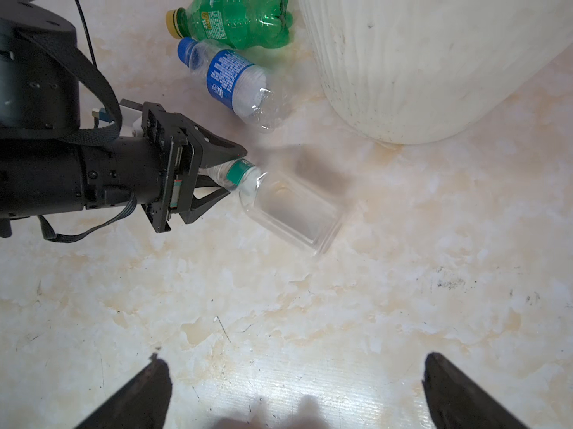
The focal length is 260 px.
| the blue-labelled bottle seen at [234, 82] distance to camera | 28.5 centimeters |
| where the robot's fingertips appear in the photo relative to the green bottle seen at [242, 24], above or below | below |
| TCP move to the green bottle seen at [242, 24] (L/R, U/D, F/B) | left 5.9 centimeters, up 14.3 centimeters, forward 31.0 centimeters |
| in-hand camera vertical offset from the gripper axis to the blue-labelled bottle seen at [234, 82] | up 8.6 centimeters |
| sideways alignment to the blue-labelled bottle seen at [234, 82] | left 6.4 centimeters |
